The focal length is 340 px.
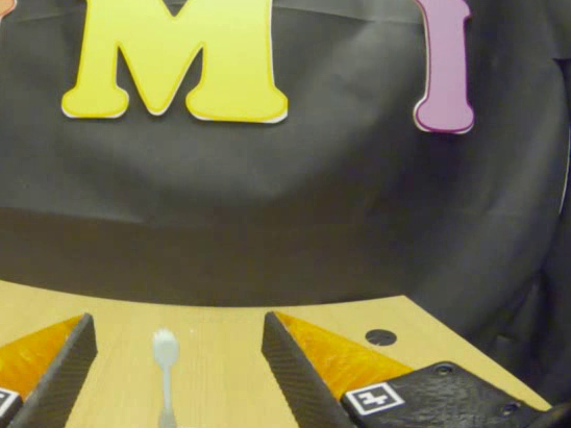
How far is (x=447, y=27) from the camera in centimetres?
45.5

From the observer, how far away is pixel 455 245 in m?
0.602

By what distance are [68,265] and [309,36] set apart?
571mm

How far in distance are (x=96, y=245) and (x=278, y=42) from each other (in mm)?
460

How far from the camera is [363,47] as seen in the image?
463 millimetres

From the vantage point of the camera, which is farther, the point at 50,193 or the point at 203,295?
the point at 203,295

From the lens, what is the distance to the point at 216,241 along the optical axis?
0.498 m

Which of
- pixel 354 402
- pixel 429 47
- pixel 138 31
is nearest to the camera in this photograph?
pixel 354 402

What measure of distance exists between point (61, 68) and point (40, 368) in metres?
0.529

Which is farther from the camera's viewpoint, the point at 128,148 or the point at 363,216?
the point at 363,216

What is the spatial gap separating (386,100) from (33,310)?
66.0 centimetres

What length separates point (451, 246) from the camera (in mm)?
601

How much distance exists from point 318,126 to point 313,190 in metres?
0.107

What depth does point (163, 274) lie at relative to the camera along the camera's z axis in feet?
1.633

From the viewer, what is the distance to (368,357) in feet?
0.372

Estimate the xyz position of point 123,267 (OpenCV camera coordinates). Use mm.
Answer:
(-249, 102, 477)

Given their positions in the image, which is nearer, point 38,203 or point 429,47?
point 38,203

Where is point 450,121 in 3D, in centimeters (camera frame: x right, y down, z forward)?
(29.8, -16.2, 50.7)

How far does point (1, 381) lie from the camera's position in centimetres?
6.2

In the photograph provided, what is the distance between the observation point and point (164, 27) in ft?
1.360

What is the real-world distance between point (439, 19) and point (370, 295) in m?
0.572

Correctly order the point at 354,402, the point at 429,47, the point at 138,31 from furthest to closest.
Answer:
1. the point at 429,47
2. the point at 138,31
3. the point at 354,402

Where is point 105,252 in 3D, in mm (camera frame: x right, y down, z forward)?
(-274, 75, 462)
